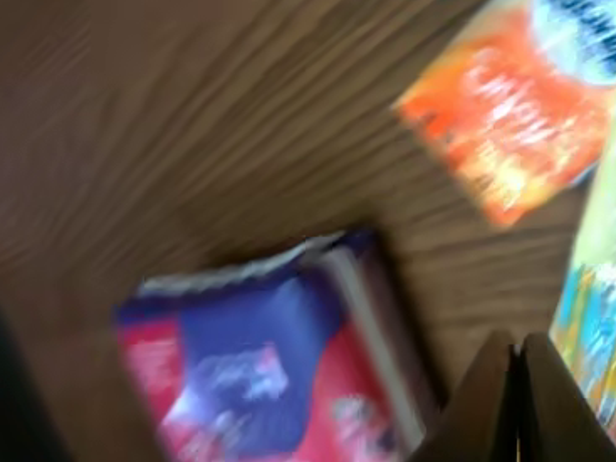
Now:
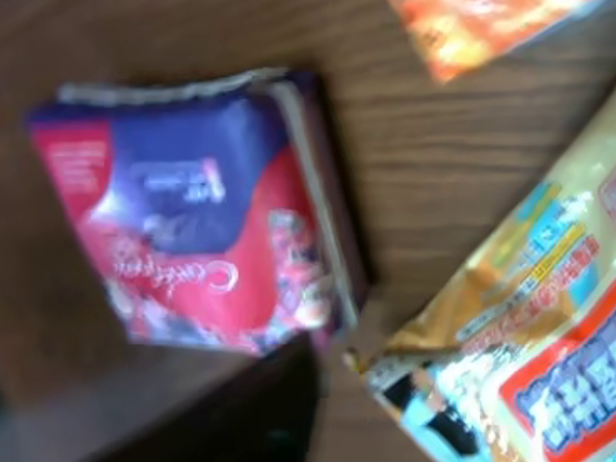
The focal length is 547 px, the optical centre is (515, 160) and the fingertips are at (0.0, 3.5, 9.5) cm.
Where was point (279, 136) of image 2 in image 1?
[334, 313]
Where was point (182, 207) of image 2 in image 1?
[247, 403]
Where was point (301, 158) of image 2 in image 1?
[364, 331]
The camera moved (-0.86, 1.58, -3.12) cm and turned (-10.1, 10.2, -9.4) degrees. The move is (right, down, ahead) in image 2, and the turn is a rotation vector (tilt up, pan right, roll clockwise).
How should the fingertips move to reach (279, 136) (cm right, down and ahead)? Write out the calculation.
Same point in image 1: (334, 313)
Lens distortion: small
Without the rotation = (334, 313) rotated by (10.1, -10.2, 9.4) degrees = (209, 180)
Shift in x = 209 - 279 = -70 px
Pixels from centre = 209 - 515 = -306 px
Depth = (focal length * move right - pixels from centre * move ahead) / shift = (547 * (-0.86) - (-306) * (-3.12)) / (-70) = (-470.42 - 954.72) / (-70) = -1425.14 / (-70) = 20.4 cm
Right of the camera = (x - centre x) * depth / focal length = (279 - 515) * 20.4 / 547 = -8.8 cm
Down from the camera = (y - centre y) * depth / focal length = (136 - 160) * 20.4 / 547 = -0.9 cm
From the fingertips = (right, down, depth) - fingertips = (-8.8, -0.9, 20.4) - (0.0, 3.5, 9.5) = (-8.8, -4.4, 10.9) cm
Between the fingers? no
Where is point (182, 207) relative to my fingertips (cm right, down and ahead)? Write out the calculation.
Same point in image 1: (247, 403)
Lens distortion: small
Without the rotation = (247, 403) rotated by (10.1, -10.2, 9.4) degrees = (102, 259)
Shift in x = 102 - 182 = -80 px
Pixels from centre = 102 - 515 = -413 px
Depth = (focal length * move right - pixels from centre * move ahead) / shift = (547 * (-0.86) - (-413) * (-3.12)) / (-80) = (-470.42 - 1288.56) / (-80) = -1758.98 / (-80) = 22.0 cm
Right of the camera = (x - centre x) * depth / focal length = (182 - 515) * 22.0 / 547 = -13.4 cm
Down from the camera = (y - centre y) * depth / focal length = (207 - 160) * 22.0 / 547 = 1.9 cm
From the fingertips = (right, down, depth) - fingertips = (-13.4, 1.9, 22.0) - (0.0, 3.5, 9.5) = (-13.4, -1.6, 12.5) cm
Between the fingers? no
